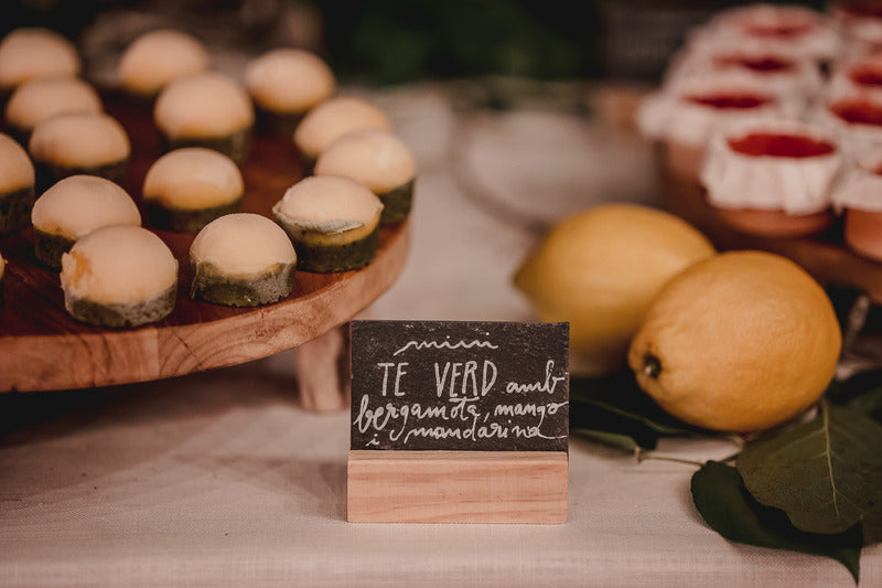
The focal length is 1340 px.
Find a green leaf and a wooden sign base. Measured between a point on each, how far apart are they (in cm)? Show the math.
Green leaf: pixel (762, 519), depth ≈ 47.8 cm
Wooden sign base: pixel (456, 485), depth ≈ 47.9 cm
Offset across the image ≈ 11.0 cm
Depth offset = 47.9 - 47.8 = 0.1 cm
Distance = √(offset across the image² + depth offset²) = √(11.0² + 0.1²) = 11.0 cm
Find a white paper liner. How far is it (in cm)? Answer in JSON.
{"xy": [699, 117], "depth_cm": 66.1}
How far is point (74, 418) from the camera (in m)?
0.56
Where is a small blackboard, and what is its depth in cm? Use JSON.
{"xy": [459, 385], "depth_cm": 47.9}
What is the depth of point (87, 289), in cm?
45.3
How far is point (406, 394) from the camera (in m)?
0.48
